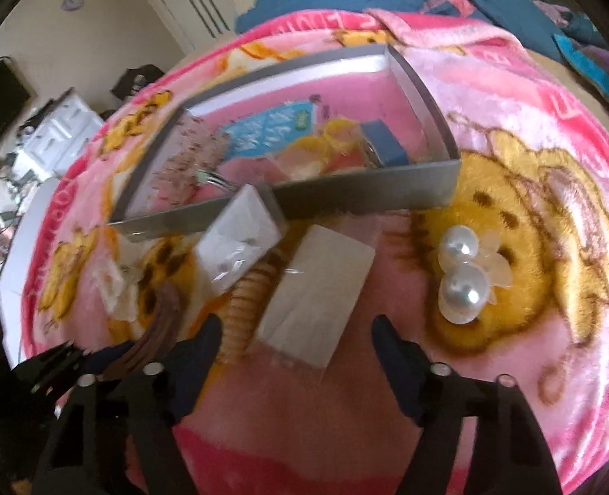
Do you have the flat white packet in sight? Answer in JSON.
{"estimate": true}
